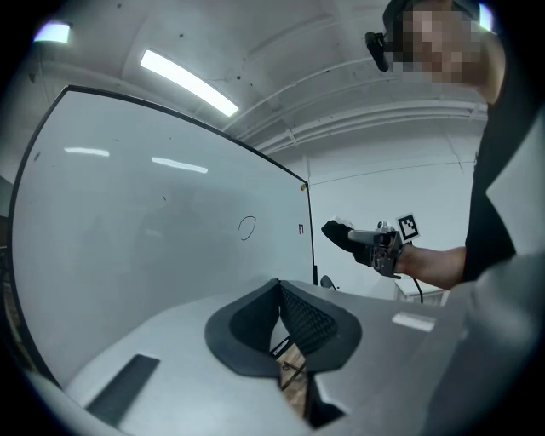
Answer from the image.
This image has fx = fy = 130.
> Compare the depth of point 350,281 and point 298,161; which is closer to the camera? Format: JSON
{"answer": "point 350,281"}
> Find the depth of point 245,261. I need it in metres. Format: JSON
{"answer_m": 0.41}
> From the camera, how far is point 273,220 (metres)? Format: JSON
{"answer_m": 0.55}
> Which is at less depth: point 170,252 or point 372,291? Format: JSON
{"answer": "point 170,252"}
